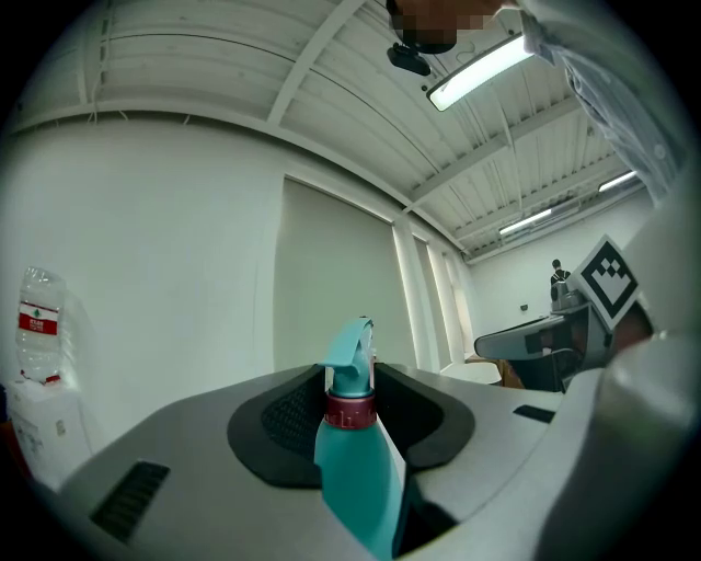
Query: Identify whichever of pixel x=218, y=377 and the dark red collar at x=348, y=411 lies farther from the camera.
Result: I think pixel x=218, y=377.
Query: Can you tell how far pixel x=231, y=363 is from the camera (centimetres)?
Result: I'd estimate 61.3 centimetres.
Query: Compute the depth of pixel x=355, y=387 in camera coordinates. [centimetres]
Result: Close to 9.3 centimetres.
